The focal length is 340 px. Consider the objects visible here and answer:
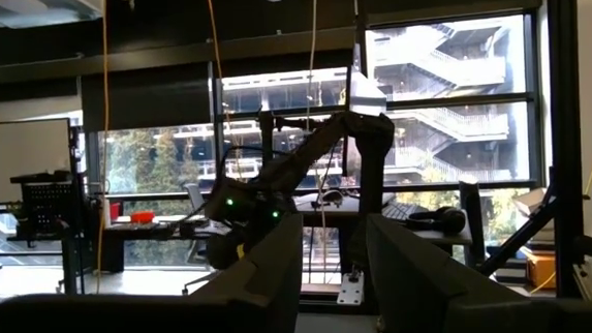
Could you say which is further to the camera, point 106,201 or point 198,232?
point 106,201

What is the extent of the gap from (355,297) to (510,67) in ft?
10.722

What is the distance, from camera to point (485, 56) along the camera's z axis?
3120 mm

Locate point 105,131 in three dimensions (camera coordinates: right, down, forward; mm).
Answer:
(-1980, -360, 3506)

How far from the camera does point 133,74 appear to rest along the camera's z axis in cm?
348.4

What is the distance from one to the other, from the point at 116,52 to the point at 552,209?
154.67 inches

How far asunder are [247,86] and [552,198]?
9.924 ft

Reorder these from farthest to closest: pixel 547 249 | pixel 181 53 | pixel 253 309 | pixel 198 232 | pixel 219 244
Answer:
pixel 181 53 > pixel 547 249 > pixel 198 232 > pixel 219 244 > pixel 253 309

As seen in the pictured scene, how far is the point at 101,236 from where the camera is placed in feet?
7.136

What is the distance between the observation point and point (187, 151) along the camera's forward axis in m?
3.449

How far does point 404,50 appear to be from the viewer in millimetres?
3227

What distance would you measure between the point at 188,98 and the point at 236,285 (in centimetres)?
360.1

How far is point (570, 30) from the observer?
0.584 meters

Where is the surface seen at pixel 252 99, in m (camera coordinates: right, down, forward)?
(-0.431, -0.663, 3.351)

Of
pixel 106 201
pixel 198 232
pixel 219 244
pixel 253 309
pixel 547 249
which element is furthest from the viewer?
pixel 547 249

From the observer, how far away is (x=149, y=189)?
3.494 meters

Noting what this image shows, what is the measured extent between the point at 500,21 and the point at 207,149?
3.085 metres

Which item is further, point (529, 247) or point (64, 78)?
point (64, 78)

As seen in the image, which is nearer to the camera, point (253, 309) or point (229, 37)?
point (253, 309)

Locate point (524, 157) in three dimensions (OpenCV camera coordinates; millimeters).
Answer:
(2170, -83, 3109)

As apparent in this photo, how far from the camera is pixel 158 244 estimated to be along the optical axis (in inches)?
134.75

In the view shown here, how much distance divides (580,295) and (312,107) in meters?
2.856

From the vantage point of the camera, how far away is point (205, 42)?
3.365 m
